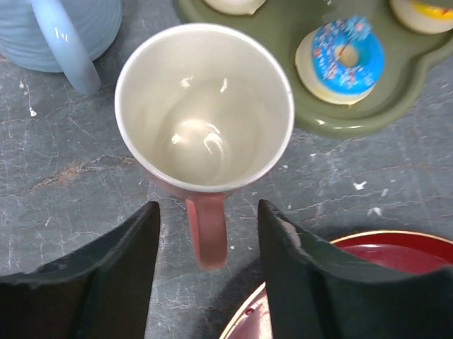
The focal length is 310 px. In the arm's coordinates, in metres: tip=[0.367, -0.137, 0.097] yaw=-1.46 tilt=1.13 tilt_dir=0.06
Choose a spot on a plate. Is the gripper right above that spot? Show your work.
Plate: pixel (414, 252)
Spot straight below the gripper: (208, 208)
Offset right in the image ≈ 0.172 m
Offset up in the image ≈ -0.023 m
Image right, in the arm's axes = (cos(yaw), sin(yaw)) = (cos(-1.46), sin(-1.46)) = (0.111, -0.994)
Image up, in the arm's axes = (-sin(yaw), cos(yaw)) = (0.994, 0.111)
Move = offset right * image right + offset up * image up = 0.172 * (0.111, -0.994) + (-0.023) * (0.994, 0.111) = (-0.004, -0.174) m
New position = tip + move = (0.367, -0.137) + (-0.004, -0.174) = (0.363, -0.311) m
Distance to move = sqrt((-0.004)^2 + (-0.174)^2) = 0.174 m
Lined up (within 0.02 m)? 0.174 >= 0.02, so no
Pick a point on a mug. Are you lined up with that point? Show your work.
Mug: pixel (206, 107)
Spot straight below the gripper: (208, 208)
Offset right in the image ≈ 0.001 m
Offset up in the image ≈ 0.062 m
Image right, in the arm's axes = (cos(yaw), sin(yaw)) = (cos(-1.46), sin(-1.46)) = (0.111, -0.994)
Image up, in the arm's axes = (-sin(yaw), cos(yaw)) = (0.994, 0.111)
Move = offset right * image right + offset up * image up = 0.001 * (0.111, -0.994) + 0.062 * (0.994, 0.111) = (0.062, 0.006) m
New position = tip + move = (0.367, -0.137) + (0.062, 0.006) = (0.429, -0.131) m
Distance to move = sqrt(0.062^2 + 0.006^2) = 0.062 m
Lined up (within 0.02 m)? 0.062 >= 0.02, so no
